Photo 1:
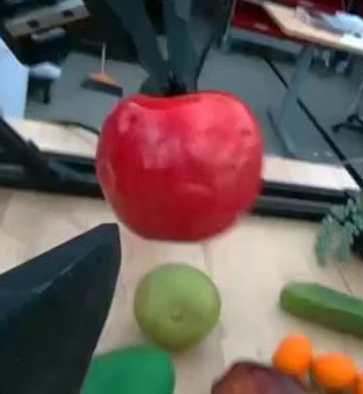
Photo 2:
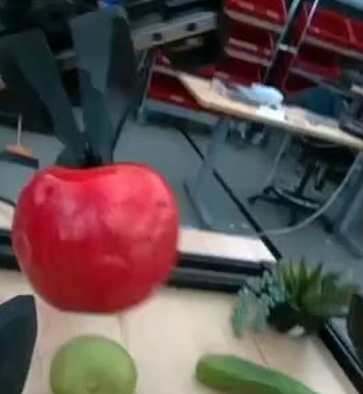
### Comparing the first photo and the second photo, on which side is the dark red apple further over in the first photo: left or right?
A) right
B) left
A)

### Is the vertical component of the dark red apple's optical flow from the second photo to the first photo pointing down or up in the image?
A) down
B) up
B)

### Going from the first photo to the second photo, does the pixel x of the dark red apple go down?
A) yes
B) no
A)

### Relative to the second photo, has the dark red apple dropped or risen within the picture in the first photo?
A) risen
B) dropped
A)

